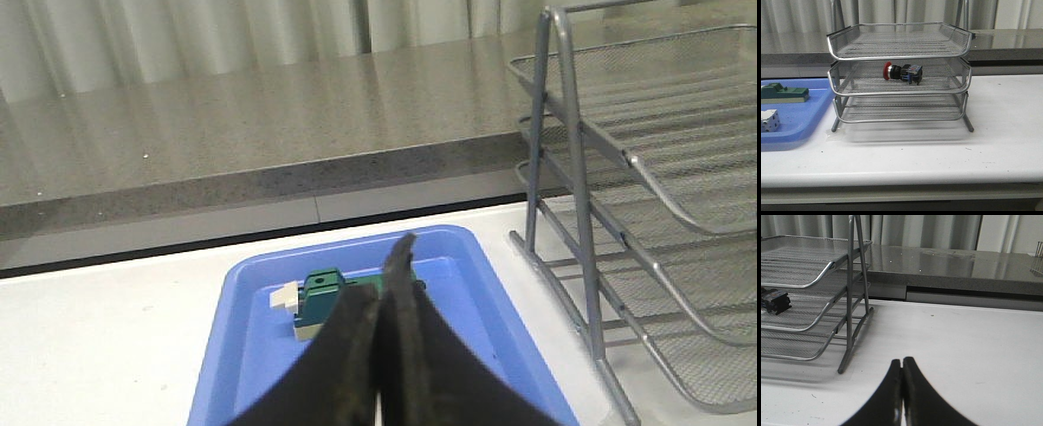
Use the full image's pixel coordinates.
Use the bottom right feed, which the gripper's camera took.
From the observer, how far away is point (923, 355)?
447mm

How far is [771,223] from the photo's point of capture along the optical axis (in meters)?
1.19

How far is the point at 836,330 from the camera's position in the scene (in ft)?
1.23

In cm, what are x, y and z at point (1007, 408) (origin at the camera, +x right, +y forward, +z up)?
(16.2, 33.3, -14.1)

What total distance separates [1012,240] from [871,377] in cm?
102.3

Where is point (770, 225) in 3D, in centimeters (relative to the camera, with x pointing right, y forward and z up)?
(-71.8, 120.1, 49.4)

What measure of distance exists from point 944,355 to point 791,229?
115.0 cm

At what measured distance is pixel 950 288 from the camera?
0.69 m

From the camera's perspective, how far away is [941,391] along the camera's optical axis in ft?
1.18

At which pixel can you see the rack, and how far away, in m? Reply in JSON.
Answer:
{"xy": [809, 282], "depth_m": 0.315}

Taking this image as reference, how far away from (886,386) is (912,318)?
508 millimetres

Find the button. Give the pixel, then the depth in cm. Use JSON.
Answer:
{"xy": [775, 301], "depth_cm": 35.8}

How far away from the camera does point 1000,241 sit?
1.08 metres

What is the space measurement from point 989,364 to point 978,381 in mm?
59

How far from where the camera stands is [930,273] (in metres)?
0.67

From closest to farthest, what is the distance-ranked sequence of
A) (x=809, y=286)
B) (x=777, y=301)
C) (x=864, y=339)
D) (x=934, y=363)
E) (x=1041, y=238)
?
1. (x=809, y=286)
2. (x=777, y=301)
3. (x=934, y=363)
4. (x=864, y=339)
5. (x=1041, y=238)

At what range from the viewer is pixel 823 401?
32.8 centimetres

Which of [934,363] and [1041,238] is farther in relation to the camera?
[1041,238]

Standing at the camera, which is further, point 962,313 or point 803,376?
point 962,313
